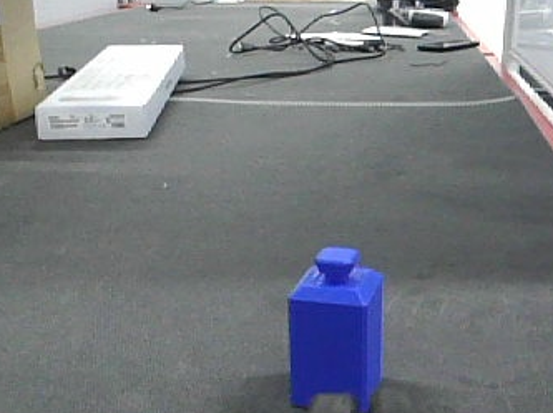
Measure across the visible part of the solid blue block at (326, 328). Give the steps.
Physical size ~ 5.1 cm
Opposite edges: (289, 328), (380, 330)
Size in the image = sqrt((380 - 289)**2 + (330 - 328)**2) = 91 px
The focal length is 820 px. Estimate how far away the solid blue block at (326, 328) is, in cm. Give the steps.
Distance from the camera = focal length * physical size / size in the image = 820 * 5.1 / 91 = 46.0 cm
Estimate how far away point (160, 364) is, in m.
0.524
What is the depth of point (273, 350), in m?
0.541
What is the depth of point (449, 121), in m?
1.189
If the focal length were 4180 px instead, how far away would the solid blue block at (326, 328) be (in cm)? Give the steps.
Distance from the camera = focal length * physical size / size in the image = 4180 * 5.1 / 91 = 234.3 cm
